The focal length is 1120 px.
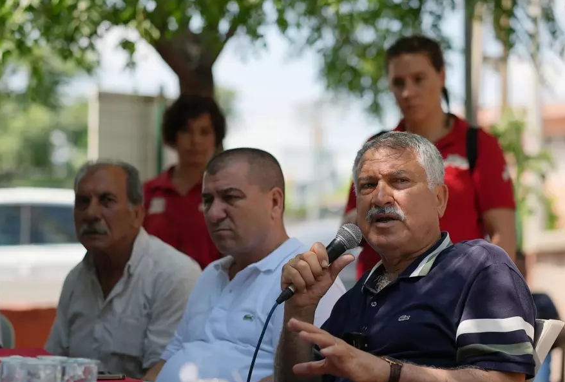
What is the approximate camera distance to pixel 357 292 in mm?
4068

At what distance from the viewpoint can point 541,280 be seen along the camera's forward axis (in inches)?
546

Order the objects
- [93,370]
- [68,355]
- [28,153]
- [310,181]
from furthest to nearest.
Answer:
[310,181] → [28,153] → [68,355] → [93,370]

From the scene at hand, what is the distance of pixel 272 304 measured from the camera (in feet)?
15.2

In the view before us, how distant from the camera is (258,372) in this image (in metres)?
4.49

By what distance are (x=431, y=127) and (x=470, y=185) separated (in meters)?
0.38

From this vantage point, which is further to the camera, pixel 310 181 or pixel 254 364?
pixel 310 181

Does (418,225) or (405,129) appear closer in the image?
(418,225)

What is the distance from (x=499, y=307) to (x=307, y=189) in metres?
57.8

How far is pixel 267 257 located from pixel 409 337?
48.6 inches

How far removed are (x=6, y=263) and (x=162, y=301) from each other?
1233 cm

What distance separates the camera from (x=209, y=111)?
6833 millimetres

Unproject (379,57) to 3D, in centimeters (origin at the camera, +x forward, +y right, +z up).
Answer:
(1026, 88, 121)

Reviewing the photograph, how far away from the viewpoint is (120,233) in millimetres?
5702

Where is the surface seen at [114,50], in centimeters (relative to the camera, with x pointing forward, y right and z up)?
(825, -123, 103)

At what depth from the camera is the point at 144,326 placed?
217 inches

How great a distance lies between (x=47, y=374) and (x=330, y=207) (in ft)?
170

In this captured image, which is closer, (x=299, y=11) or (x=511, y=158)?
(x=299, y=11)

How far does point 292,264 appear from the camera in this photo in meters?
3.84

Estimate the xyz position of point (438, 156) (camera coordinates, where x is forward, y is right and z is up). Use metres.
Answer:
(4.06, 0.56, 0.12)

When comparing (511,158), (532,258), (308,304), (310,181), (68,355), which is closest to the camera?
(308,304)

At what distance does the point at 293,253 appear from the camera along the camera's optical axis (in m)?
4.84

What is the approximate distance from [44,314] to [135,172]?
4.29 metres
